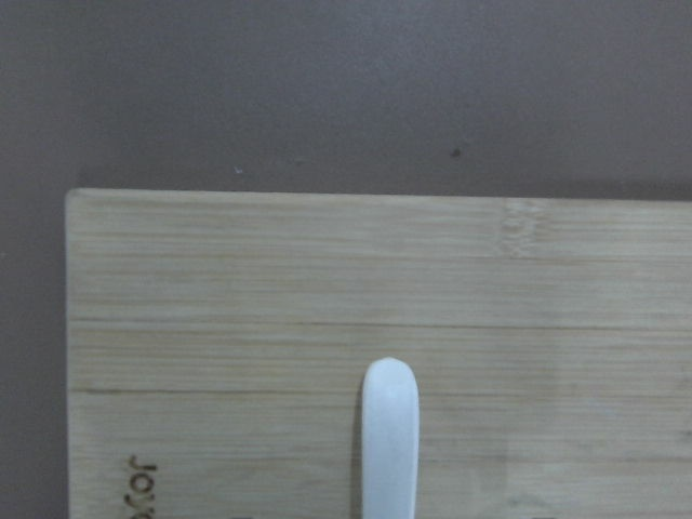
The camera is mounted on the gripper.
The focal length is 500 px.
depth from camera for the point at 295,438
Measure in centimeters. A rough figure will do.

About 16 cm

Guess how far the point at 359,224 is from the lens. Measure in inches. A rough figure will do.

About 6 in

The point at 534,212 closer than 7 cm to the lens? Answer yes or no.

No

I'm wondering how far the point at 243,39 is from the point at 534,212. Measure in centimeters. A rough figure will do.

About 11 cm

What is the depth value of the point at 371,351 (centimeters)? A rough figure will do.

About 16 cm

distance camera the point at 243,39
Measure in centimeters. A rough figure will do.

About 17 cm

